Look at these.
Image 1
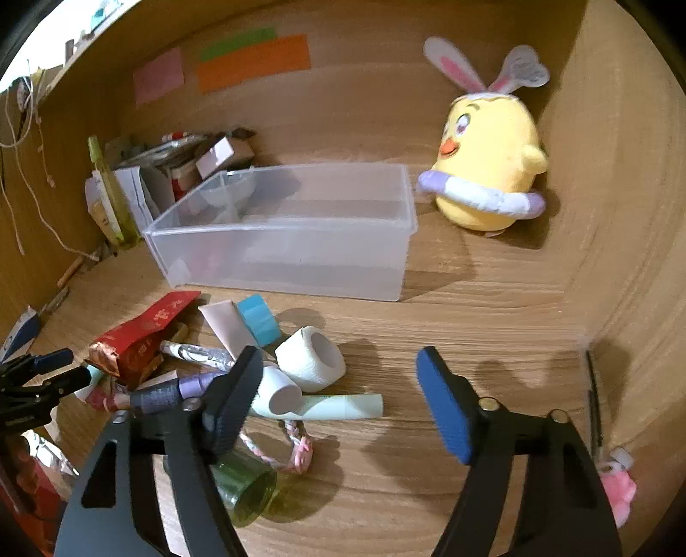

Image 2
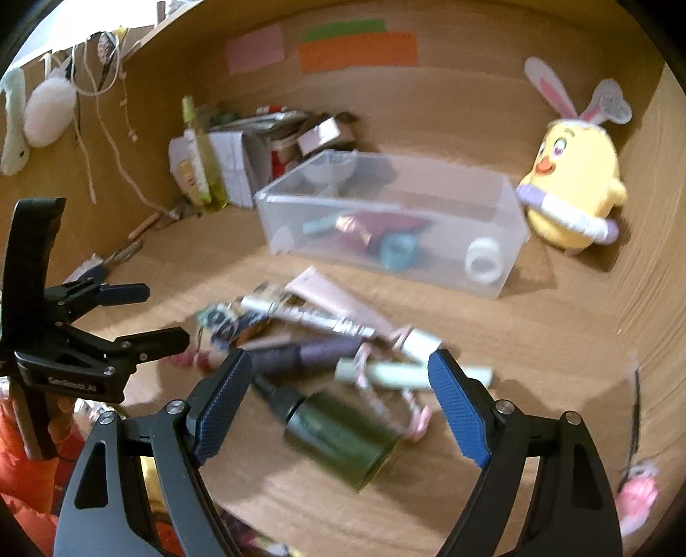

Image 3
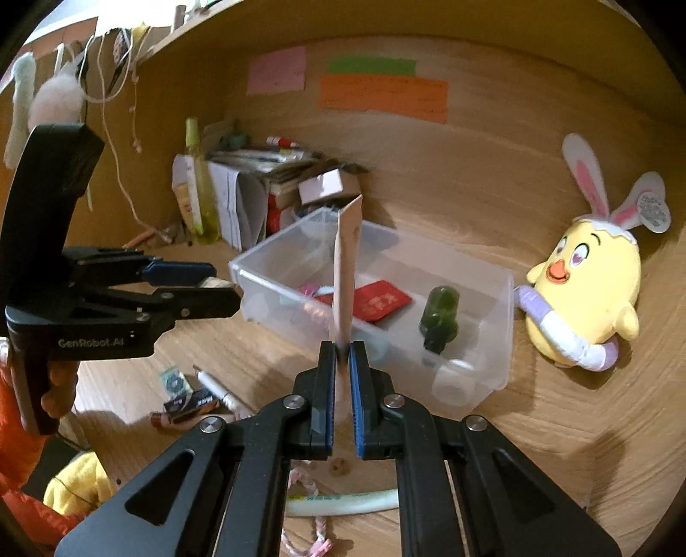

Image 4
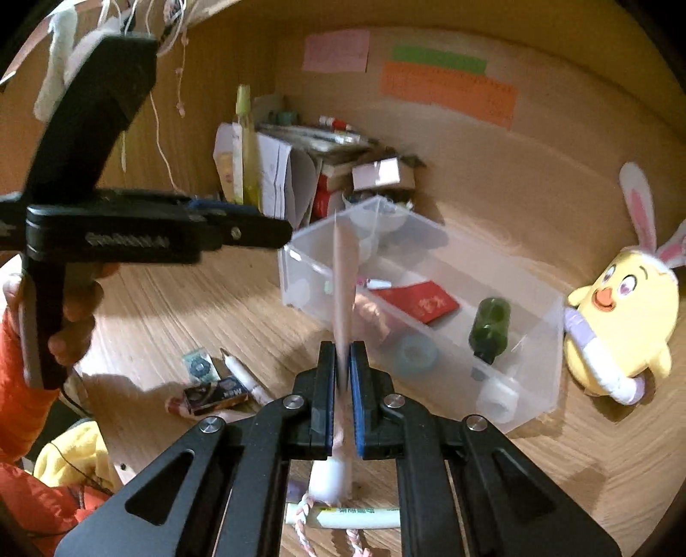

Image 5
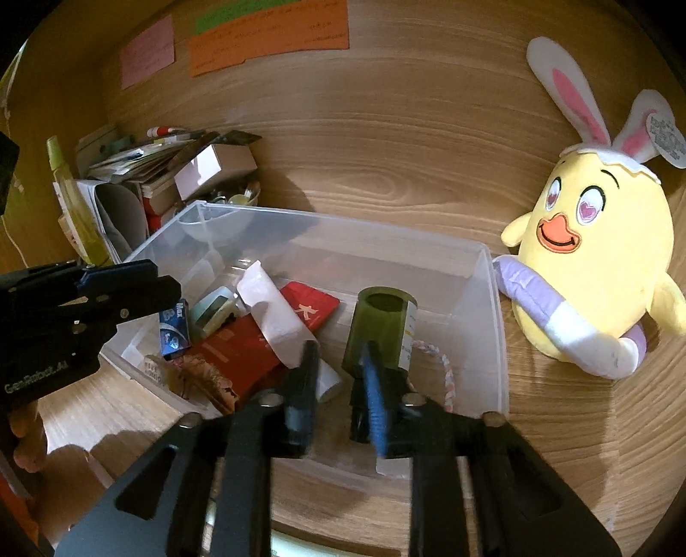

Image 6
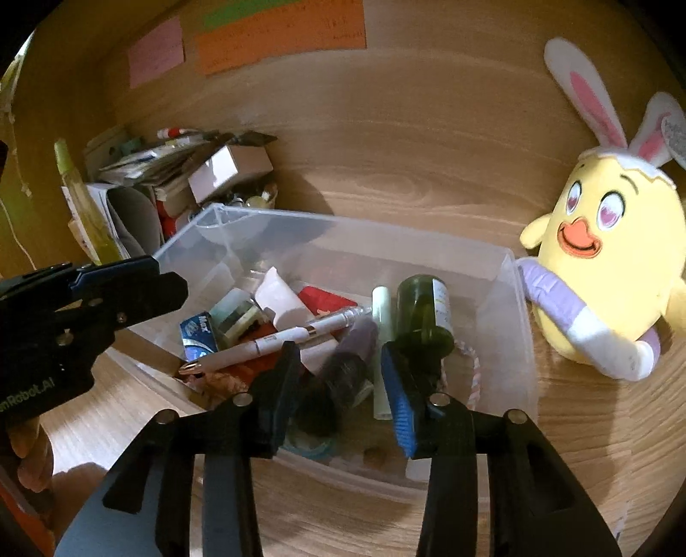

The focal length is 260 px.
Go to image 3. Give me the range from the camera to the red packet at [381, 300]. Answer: 0.311 meters
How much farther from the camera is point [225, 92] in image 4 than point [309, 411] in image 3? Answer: 0.300 meters
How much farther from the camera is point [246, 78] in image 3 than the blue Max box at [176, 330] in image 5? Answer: 0.221 meters
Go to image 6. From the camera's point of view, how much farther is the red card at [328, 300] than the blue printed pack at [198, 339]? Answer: 0.048 meters
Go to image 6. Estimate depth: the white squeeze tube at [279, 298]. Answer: 0.214 meters
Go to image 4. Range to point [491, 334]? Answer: 0.213 meters
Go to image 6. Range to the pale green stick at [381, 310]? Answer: 0.199 meters
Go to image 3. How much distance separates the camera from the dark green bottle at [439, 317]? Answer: 0.244 meters
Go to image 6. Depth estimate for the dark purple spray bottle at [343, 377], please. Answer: 0.130 meters
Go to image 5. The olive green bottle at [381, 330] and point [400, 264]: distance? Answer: 0.069 meters
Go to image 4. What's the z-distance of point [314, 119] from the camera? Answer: 0.441 meters
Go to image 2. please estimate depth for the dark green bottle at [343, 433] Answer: 0.118 meters
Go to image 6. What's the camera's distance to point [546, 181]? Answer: 0.193 meters
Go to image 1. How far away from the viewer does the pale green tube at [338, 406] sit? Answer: 0.146 meters
